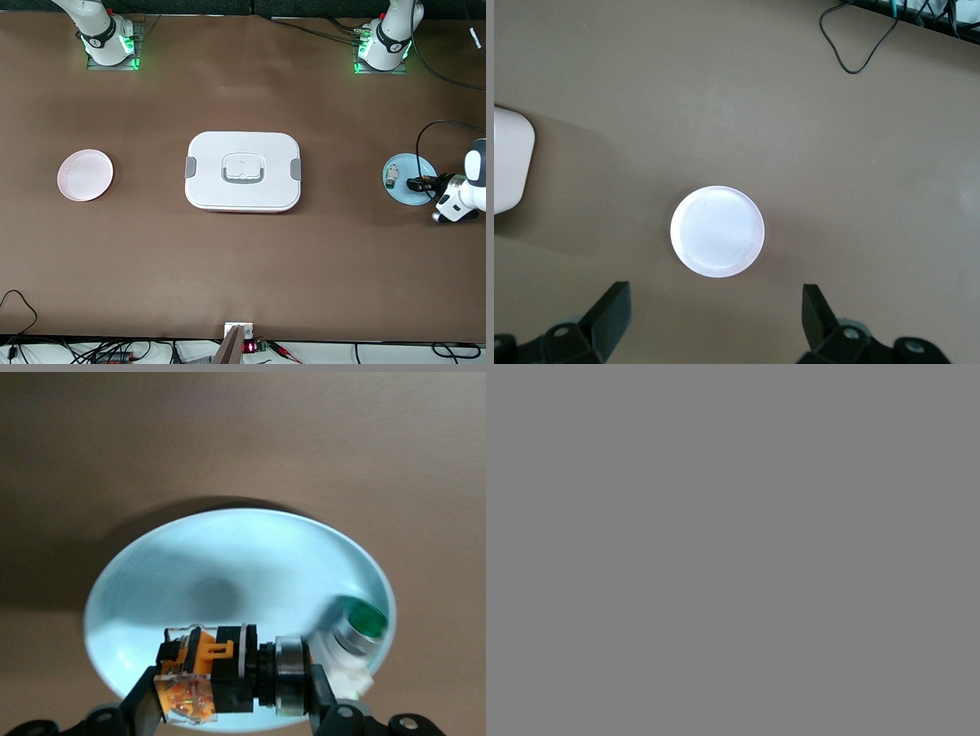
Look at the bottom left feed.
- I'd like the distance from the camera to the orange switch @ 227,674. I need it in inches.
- about 5.3 in
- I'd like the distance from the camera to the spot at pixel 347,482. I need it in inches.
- about 6.4 in
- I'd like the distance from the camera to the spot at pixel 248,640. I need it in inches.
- about 5.9 in
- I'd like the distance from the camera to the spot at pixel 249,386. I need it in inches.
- about 5.5 in
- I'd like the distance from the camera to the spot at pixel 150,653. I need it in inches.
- about 8.6 in
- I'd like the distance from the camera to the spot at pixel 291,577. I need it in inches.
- about 7.6 in
